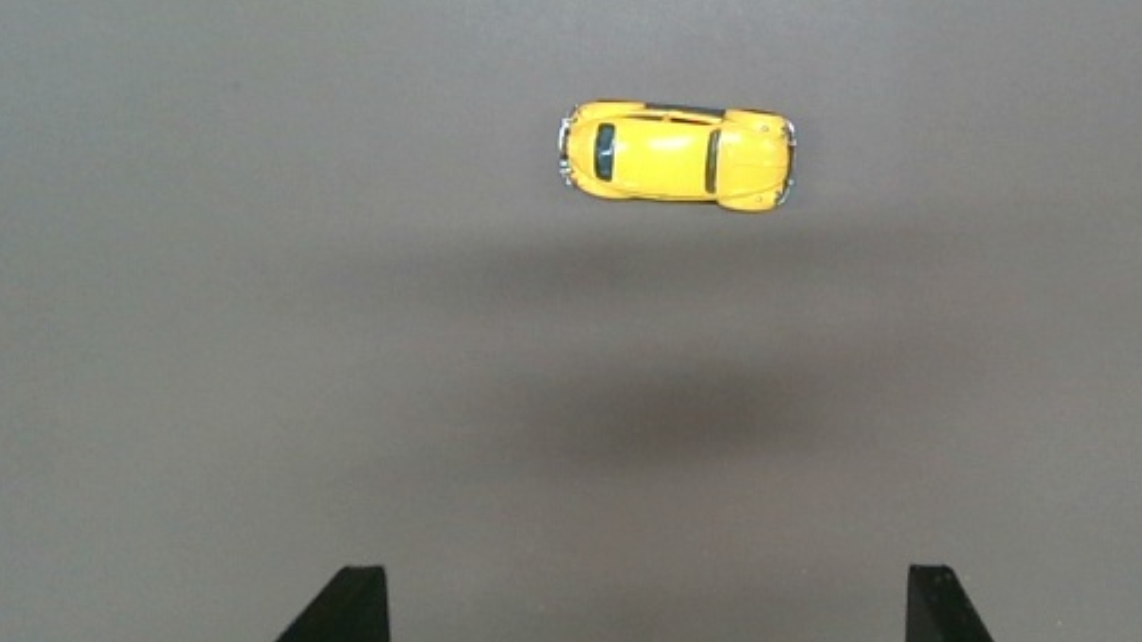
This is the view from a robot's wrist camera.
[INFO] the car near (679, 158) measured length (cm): 11.0
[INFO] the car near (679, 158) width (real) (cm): 4.3
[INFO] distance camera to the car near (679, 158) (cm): 39.6
